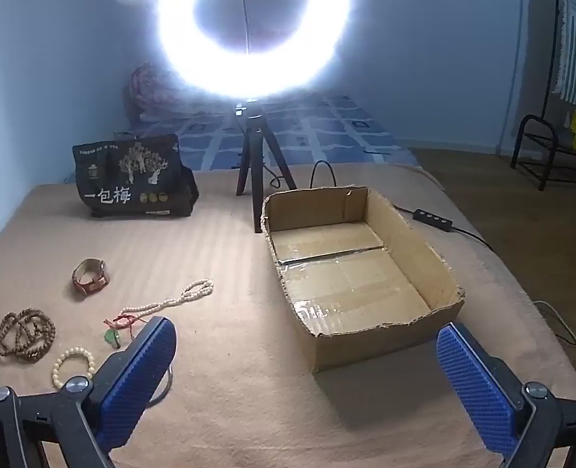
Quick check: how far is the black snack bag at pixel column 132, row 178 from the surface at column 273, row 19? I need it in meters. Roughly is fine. 0.35
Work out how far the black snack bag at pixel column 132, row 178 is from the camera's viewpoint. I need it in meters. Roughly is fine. 0.50
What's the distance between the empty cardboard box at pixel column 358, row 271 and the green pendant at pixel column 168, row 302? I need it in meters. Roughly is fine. 0.24
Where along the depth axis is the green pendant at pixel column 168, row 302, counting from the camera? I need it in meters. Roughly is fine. 0.36
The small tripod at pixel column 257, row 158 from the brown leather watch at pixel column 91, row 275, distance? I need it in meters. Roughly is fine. 0.31
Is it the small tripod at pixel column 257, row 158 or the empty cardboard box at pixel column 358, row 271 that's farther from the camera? small tripod
